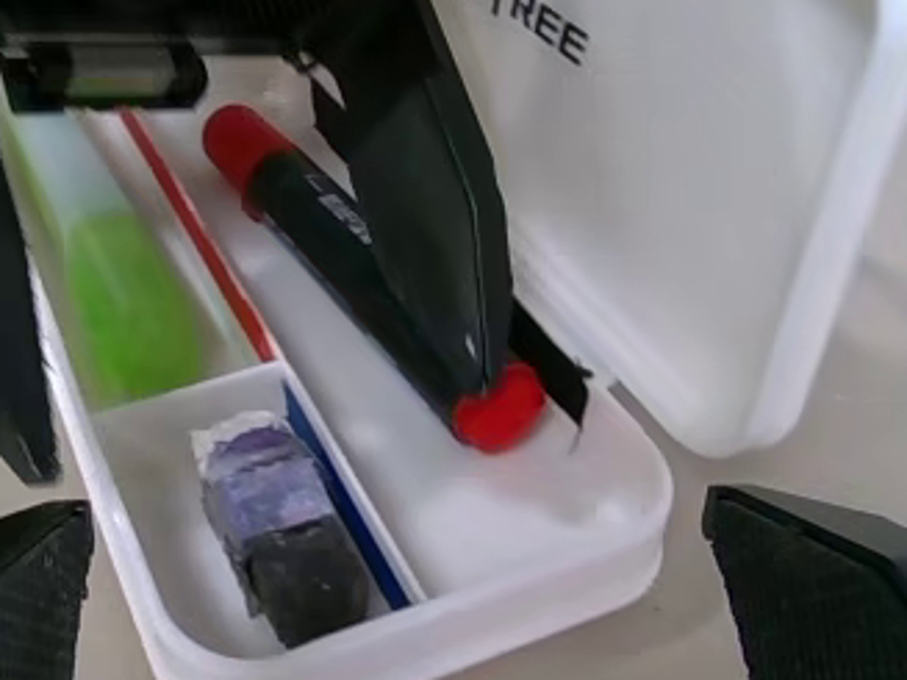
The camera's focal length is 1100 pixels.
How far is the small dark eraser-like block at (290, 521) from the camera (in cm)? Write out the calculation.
Actual span ≈ 1.9 cm
Endpoints: (226, 551), (332, 503)
Span in the image = sqrt((332 - 226)^2 + (551 - 503)^2) = 116 px
Distance = focal length * actual span / span in the image = 1100 * 1.9 / 116 = 18.0 cm
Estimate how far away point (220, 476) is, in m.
0.19
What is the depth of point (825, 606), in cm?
8.2
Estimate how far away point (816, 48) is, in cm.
13.0
